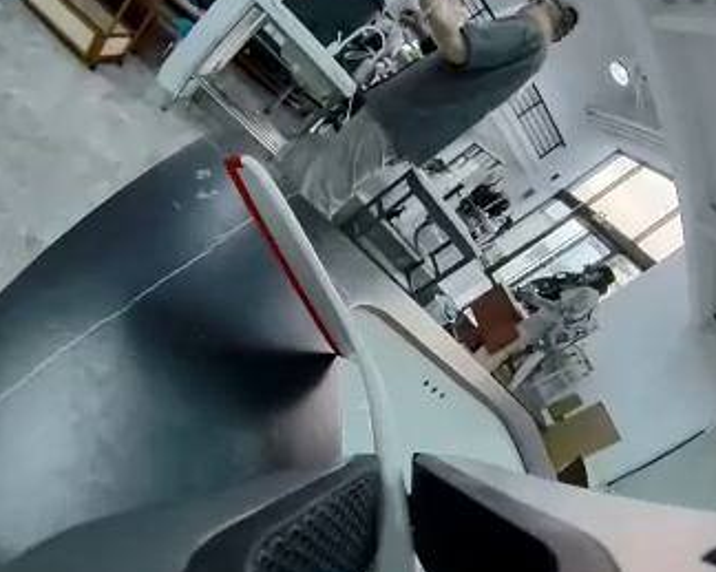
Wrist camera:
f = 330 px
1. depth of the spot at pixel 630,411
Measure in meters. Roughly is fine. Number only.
3.3
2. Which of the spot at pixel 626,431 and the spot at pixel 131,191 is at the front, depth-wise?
spot at pixel 131,191
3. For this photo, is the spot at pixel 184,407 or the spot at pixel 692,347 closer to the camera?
spot at pixel 184,407
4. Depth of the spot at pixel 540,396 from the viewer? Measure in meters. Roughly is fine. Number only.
4.1
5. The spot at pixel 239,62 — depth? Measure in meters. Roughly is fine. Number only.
2.0
